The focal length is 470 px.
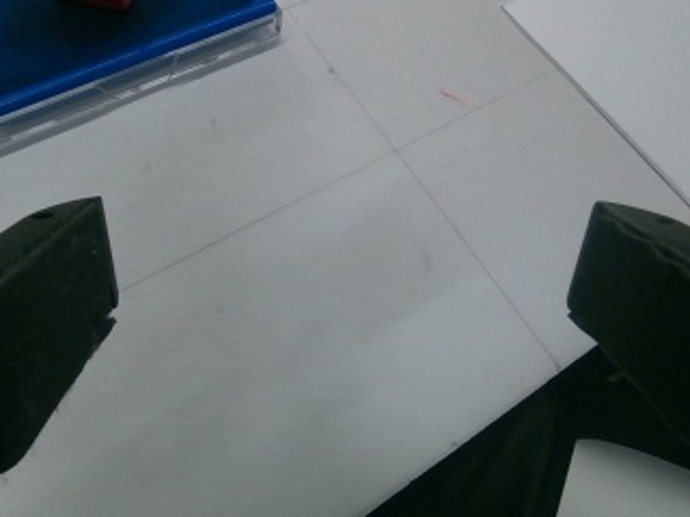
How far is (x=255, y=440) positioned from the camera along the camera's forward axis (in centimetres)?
15.1

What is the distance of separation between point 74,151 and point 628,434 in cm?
23.2

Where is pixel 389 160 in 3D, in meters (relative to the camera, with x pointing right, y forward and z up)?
(0.018, 0.200, 0.041)

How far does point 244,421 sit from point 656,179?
0.202 m

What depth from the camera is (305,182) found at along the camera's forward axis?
7.47 inches

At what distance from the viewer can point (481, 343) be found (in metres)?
0.176

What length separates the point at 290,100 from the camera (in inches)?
8.01

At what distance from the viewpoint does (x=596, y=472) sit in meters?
0.163

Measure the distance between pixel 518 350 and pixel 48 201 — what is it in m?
0.186

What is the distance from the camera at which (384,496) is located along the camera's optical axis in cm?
15.1

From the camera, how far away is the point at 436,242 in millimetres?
189

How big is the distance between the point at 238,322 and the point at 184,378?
0.026 m

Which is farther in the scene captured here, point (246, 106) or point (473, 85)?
point (473, 85)

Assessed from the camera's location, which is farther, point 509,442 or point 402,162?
point 402,162

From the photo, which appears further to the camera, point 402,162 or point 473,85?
point 473,85

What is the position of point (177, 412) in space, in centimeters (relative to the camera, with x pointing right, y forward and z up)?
(-5.5, 15.0, -5.1)

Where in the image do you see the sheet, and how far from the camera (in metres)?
[645,91], 0.234 metres

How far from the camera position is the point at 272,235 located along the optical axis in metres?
0.179

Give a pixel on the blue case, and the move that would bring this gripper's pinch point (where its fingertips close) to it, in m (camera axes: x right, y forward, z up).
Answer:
(85,50), offset (-0.102, 0.073, 0.080)
